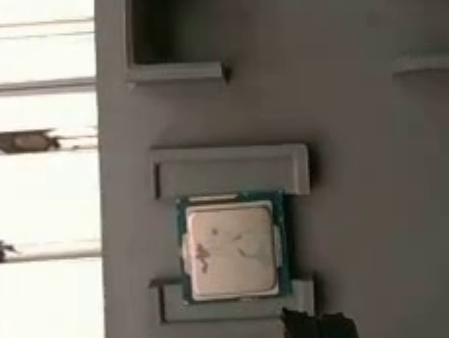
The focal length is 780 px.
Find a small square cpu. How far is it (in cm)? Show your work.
Location: (234, 240)
Opposite edges: (180, 251), (285, 243)
Span in the image = √((285 − 180)² + (251 − 243)²) = 105 px
Real span ≈ 3.7 cm
Depth = focal length × real span ÷ span in the image = 780 × 3.7 ÷ 105 = 27.5 cm
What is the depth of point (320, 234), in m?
0.283
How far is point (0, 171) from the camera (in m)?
0.289
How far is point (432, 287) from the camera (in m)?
0.283
